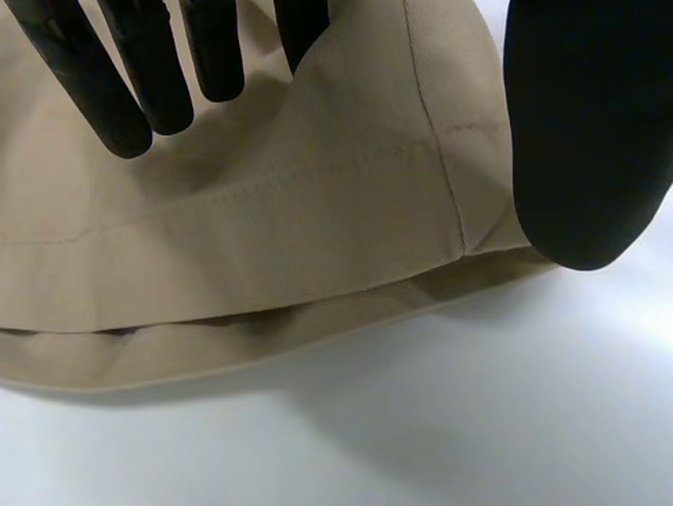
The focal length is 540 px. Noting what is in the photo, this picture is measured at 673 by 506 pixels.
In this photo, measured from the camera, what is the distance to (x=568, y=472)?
0.15 m

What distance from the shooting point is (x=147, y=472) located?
166 mm

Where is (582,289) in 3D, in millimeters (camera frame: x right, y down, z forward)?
(72, 11, 164)

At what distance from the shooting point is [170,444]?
0.17 metres

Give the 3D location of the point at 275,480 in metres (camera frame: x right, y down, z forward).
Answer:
(-0.018, 0.065, 0.157)

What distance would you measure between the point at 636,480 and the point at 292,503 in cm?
8.9

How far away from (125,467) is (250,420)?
4.3 cm

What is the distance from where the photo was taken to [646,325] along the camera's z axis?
0.16 m

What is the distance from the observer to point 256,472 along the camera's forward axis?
159mm

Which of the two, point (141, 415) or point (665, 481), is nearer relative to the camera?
point (665, 481)

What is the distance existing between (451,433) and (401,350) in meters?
0.03

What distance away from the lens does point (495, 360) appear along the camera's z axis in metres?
0.16

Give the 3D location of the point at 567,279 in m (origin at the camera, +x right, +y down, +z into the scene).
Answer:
(0.068, 0.008, 0.166)

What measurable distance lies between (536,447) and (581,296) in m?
0.04

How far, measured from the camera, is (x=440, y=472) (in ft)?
0.49

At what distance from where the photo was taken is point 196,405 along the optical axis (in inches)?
6.83

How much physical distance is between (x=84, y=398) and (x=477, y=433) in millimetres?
123

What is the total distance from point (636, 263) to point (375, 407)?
0.287 feet

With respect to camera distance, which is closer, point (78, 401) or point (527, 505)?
point (527, 505)

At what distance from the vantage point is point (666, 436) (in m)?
0.15

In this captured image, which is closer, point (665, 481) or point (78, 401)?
point (665, 481)
